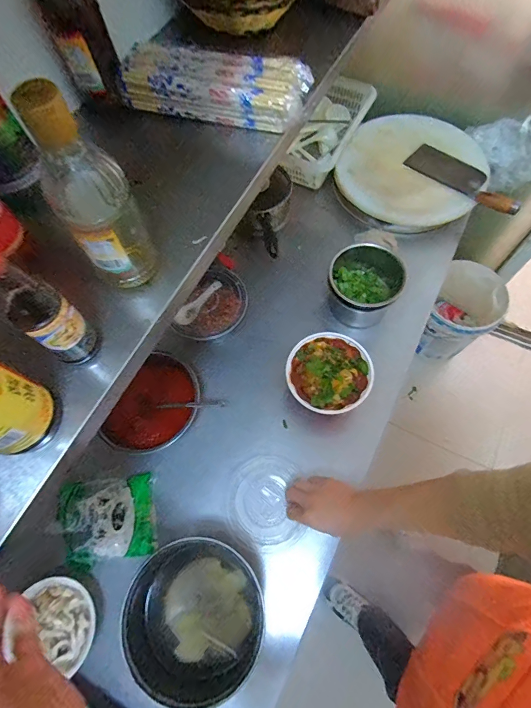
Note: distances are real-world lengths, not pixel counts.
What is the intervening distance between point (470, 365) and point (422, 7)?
49.33 inches

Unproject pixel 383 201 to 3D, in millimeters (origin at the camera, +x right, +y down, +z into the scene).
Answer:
(281, -362, 876)

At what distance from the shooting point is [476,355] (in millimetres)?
1607

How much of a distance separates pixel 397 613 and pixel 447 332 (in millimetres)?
936

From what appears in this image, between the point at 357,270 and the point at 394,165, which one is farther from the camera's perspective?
the point at 394,165

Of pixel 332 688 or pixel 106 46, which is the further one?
pixel 332 688

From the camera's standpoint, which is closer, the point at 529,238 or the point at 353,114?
the point at 353,114

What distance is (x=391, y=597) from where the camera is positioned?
45.91 inches

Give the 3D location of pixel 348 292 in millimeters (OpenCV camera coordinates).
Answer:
(173, -129, 770)

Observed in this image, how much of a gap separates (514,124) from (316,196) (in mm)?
511

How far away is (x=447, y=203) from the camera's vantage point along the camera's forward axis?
0.864 metres

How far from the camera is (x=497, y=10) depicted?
0.775 m

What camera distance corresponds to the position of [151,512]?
676 mm

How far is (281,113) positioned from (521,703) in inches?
28.65

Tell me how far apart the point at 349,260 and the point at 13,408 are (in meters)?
0.696

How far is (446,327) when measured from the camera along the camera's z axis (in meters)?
1.293

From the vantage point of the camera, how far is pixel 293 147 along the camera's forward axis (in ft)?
3.326

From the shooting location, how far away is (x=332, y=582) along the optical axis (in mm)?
1236

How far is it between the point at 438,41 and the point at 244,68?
2.395 feet

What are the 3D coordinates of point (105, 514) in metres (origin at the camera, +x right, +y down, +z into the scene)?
(-0.285, 0.286, 0.656)

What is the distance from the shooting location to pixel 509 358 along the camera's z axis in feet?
5.233

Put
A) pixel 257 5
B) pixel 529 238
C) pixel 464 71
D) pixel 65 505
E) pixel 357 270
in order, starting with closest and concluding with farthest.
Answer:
pixel 257 5 → pixel 65 505 → pixel 357 270 → pixel 464 71 → pixel 529 238

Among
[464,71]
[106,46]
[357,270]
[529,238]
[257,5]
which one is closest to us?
[106,46]
